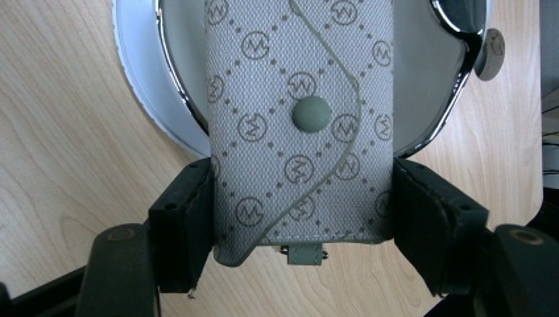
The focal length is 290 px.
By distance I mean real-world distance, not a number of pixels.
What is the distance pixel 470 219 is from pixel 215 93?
72 millimetres

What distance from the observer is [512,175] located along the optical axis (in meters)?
0.346

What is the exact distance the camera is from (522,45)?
30.3 cm

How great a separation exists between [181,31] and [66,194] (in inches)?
4.68

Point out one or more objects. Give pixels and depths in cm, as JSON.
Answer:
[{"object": "grey monogram key case", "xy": [299, 112], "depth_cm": 8.1}]

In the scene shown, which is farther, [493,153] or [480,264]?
[493,153]

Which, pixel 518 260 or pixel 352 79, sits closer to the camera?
pixel 518 260

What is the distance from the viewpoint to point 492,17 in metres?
0.275

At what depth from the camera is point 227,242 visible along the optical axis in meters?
0.086

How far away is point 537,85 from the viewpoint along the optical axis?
1.076ft

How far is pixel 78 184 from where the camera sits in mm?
163

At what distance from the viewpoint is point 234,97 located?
82 mm

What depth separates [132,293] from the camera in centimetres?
5.0

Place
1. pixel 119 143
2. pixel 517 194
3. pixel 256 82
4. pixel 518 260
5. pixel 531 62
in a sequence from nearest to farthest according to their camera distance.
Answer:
pixel 518 260, pixel 256 82, pixel 119 143, pixel 531 62, pixel 517 194

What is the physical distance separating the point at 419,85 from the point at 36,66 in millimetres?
188

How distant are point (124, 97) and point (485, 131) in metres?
0.343

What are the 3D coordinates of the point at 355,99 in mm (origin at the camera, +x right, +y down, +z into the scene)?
(22, -17, 83)

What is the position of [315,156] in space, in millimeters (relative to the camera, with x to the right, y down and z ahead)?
(11, 0, 84)
